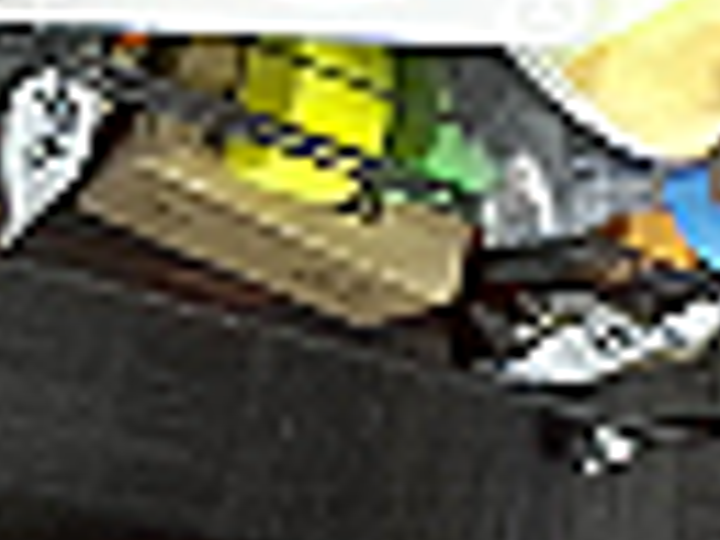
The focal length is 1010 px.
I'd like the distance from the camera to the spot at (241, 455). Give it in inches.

40.9 inches

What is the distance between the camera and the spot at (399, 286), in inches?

30.2 inches

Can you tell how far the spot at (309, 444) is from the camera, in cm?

108.0 centimeters

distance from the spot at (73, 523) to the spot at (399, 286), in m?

0.404 meters

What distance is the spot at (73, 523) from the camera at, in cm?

95.0 centimeters

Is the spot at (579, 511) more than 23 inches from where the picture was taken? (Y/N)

Y

